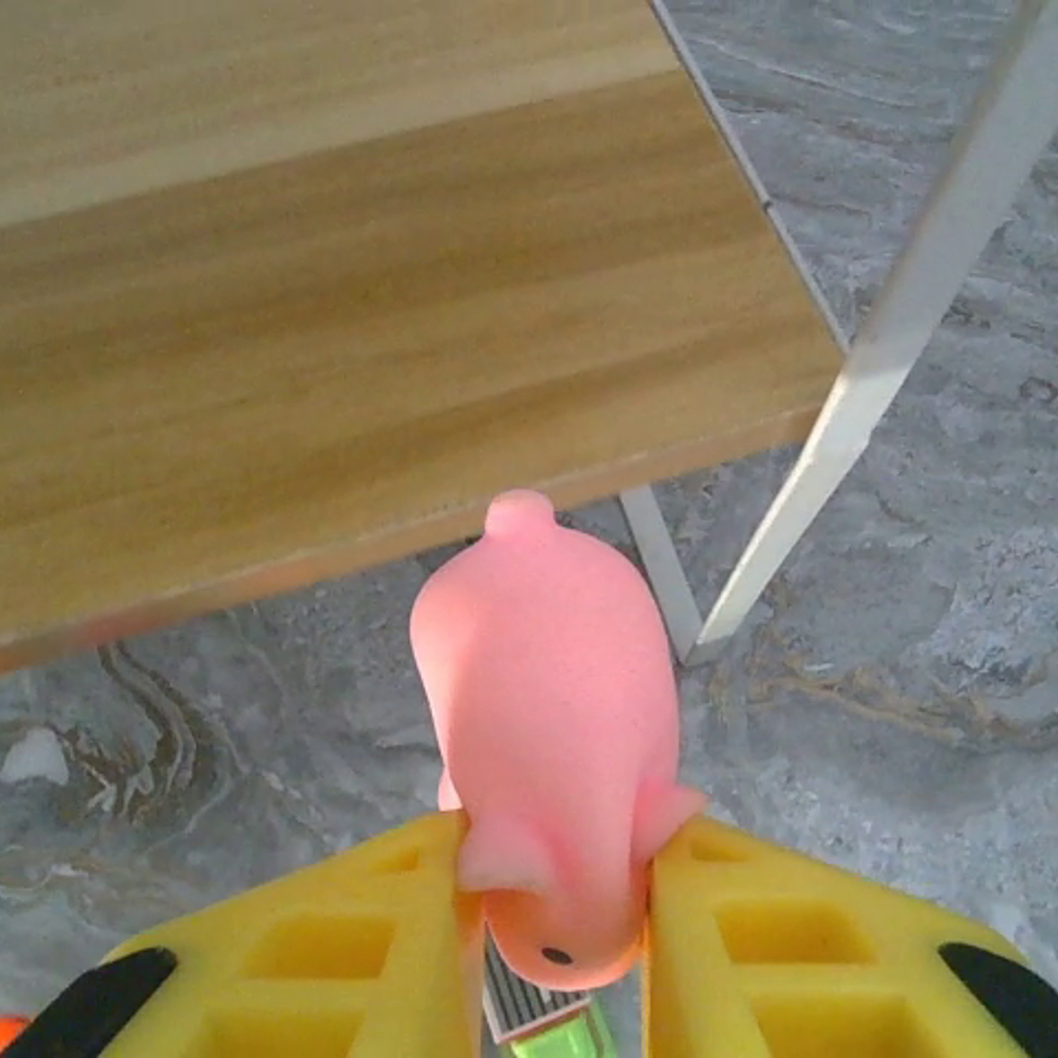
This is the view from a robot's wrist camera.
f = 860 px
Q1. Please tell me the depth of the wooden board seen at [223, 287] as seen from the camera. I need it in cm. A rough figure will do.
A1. 15 centimeters

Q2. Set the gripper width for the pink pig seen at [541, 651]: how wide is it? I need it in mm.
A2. 25 millimeters

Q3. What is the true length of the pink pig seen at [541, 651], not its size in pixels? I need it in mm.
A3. 52 millimeters

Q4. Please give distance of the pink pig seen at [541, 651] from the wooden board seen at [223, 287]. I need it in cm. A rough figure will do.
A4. 10 centimeters

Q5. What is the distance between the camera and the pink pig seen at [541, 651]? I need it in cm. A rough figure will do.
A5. 9 centimeters

